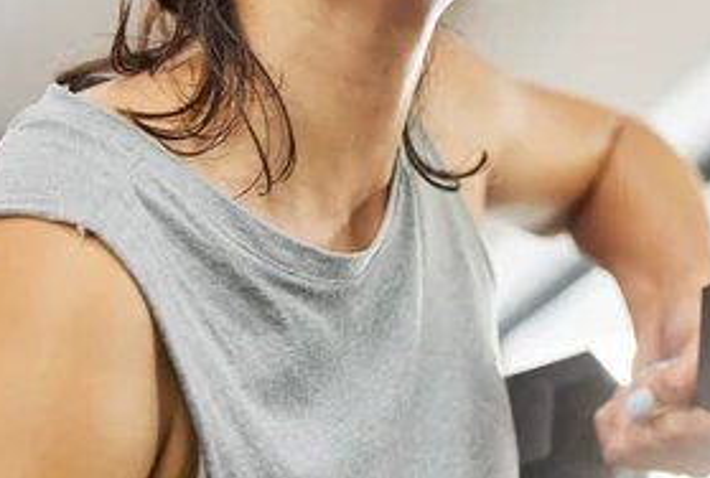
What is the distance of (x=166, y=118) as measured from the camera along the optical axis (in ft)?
3.33

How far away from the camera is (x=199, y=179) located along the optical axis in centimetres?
100

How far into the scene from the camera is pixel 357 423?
1.04 metres

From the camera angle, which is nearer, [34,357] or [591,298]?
[34,357]

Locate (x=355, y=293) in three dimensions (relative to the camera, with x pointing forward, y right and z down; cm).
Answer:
(106, 0, 3)

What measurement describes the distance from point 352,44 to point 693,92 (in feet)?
7.59

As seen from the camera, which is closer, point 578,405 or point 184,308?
point 184,308

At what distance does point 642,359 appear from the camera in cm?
126

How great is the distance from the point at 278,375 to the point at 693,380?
26 cm

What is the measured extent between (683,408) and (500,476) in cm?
13

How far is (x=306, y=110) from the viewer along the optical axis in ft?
3.47

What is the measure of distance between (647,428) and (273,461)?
0.98ft

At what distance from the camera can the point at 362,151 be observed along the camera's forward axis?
109 centimetres

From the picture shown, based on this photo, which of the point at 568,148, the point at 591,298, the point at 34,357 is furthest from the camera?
the point at 591,298

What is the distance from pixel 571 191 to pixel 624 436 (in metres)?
0.24

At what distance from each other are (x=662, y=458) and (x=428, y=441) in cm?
17

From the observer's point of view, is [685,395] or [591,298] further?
[591,298]

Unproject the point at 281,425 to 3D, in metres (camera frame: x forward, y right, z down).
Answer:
(0.98, -0.04, 0.10)

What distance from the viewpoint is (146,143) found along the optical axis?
0.99 meters

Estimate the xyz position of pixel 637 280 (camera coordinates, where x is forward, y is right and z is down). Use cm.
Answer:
(130, 21, 3)

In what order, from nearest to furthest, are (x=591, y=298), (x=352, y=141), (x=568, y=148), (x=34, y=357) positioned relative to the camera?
(x=34, y=357)
(x=352, y=141)
(x=568, y=148)
(x=591, y=298)

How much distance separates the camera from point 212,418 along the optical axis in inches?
36.4

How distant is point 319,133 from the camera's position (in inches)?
41.9
